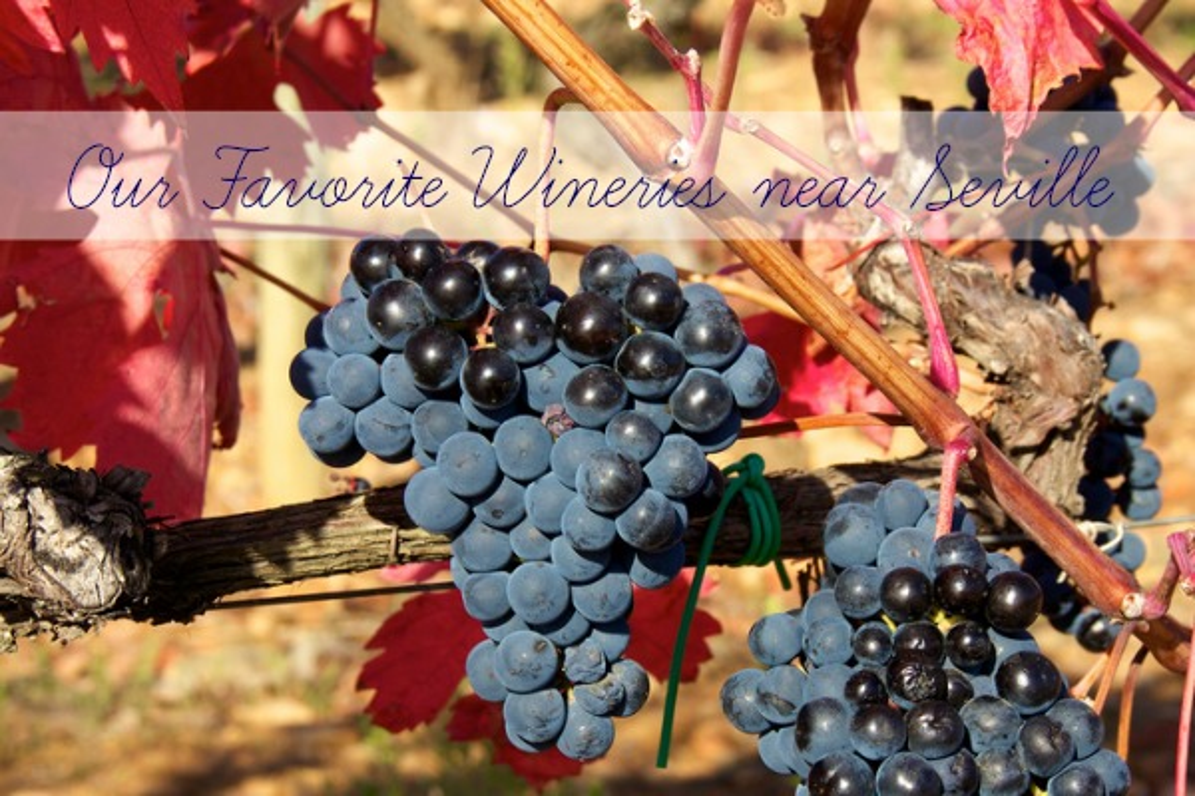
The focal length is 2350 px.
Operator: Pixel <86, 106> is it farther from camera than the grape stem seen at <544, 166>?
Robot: yes
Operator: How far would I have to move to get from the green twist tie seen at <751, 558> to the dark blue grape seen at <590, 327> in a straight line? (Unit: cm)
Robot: roughly 9 cm
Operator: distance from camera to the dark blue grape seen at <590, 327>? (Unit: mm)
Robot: roughly 452 mm
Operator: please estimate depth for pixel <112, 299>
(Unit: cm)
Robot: roughly 58 cm
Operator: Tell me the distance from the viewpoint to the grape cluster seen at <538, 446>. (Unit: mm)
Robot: roughly 460 mm
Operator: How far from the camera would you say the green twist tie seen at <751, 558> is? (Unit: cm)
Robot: roughly 52 cm
